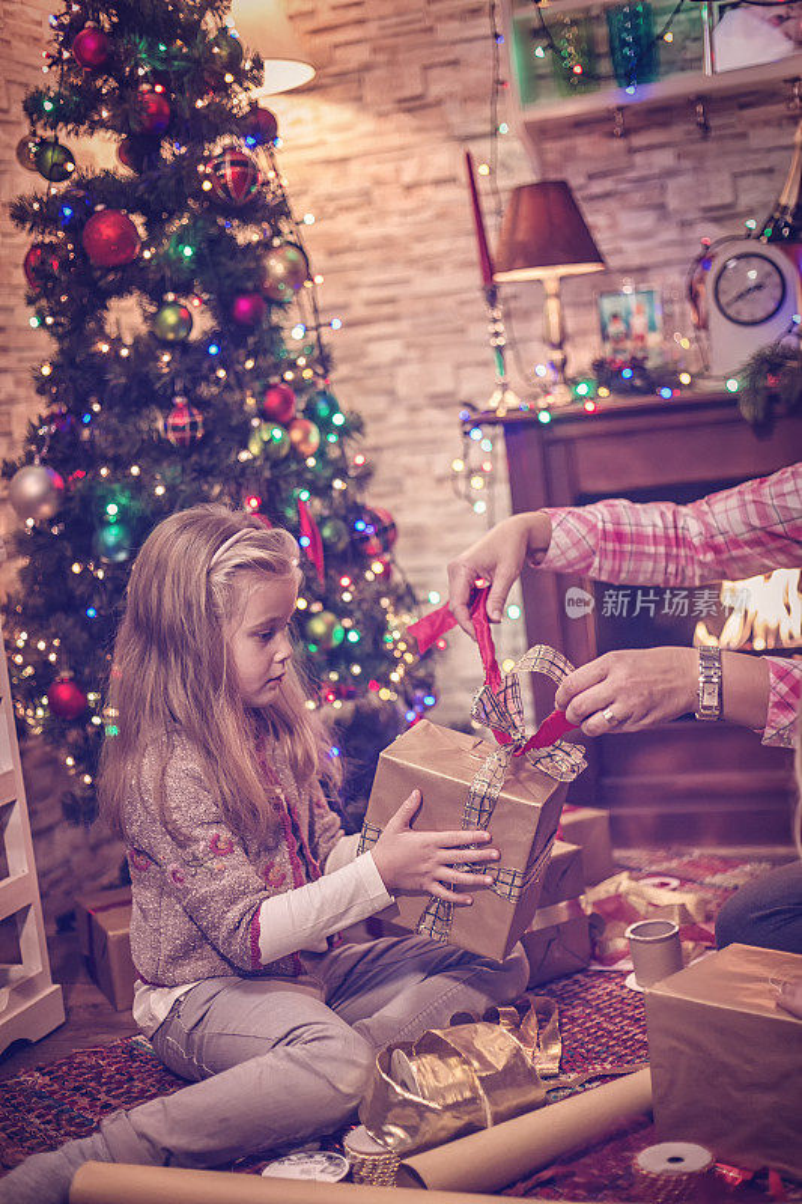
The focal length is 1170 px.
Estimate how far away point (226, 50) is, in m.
2.908
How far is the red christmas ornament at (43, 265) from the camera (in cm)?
292.4
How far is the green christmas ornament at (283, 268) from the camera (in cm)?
302.3
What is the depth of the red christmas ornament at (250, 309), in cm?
298.2
